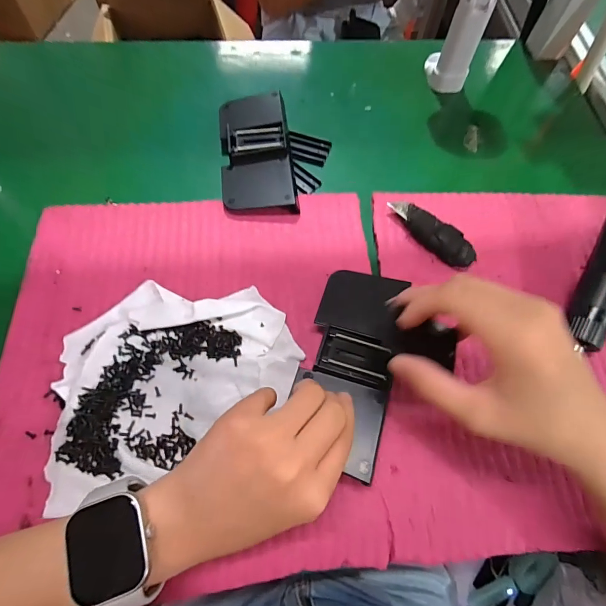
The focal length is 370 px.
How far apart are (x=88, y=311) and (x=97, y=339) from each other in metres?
0.031

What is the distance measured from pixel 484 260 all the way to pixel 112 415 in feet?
1.152

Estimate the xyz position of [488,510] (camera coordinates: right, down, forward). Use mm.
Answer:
(135, 152, 266)

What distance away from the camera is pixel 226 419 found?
0.677 ft

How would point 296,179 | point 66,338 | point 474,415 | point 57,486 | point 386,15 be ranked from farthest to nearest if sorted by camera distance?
point 386,15 > point 296,179 > point 66,338 > point 57,486 > point 474,415

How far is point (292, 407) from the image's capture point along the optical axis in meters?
0.215

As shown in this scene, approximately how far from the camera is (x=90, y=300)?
0.325 metres

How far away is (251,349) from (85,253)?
0.598 ft

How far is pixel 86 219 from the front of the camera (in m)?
0.360

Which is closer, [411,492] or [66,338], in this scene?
[411,492]

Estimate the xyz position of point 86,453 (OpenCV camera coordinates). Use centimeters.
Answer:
(-15.8, 11.0, 27.0)

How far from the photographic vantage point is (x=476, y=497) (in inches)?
10.62

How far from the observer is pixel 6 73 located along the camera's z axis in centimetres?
47.5

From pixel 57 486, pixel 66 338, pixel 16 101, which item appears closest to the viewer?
pixel 57 486

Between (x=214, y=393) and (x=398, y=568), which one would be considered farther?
(x=398, y=568)

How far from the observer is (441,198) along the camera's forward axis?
0.387 metres

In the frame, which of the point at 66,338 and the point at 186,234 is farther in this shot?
the point at 186,234

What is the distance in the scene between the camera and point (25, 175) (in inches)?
20.83

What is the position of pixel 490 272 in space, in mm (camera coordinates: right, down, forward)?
(178, -29, 350)

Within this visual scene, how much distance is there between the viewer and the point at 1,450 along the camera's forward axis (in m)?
0.274

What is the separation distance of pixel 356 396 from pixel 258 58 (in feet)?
1.476

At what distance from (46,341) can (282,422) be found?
0.739 feet

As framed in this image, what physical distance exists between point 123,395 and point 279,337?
0.426 ft
